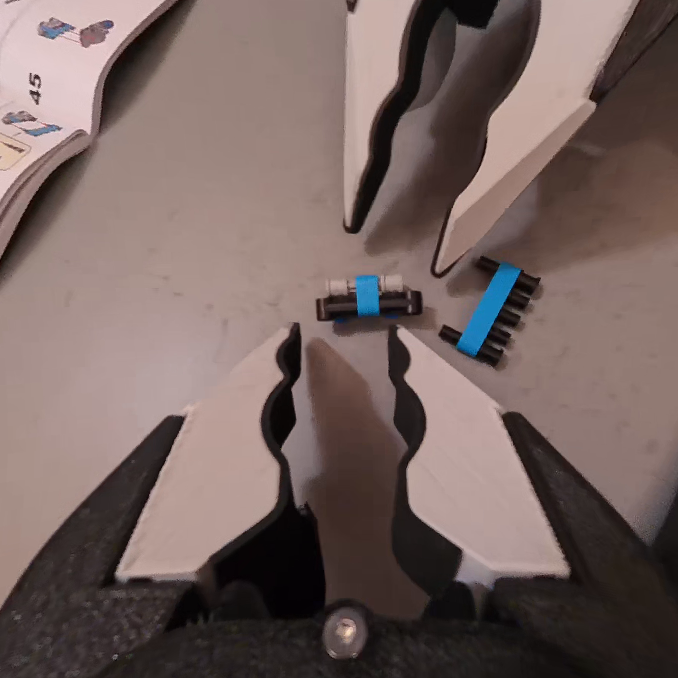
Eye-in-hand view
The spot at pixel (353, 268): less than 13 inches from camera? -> yes
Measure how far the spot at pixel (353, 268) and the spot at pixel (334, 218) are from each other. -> Estimated: 1.0 inches.
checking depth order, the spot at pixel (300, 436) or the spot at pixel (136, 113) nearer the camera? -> I'd say the spot at pixel (300, 436).
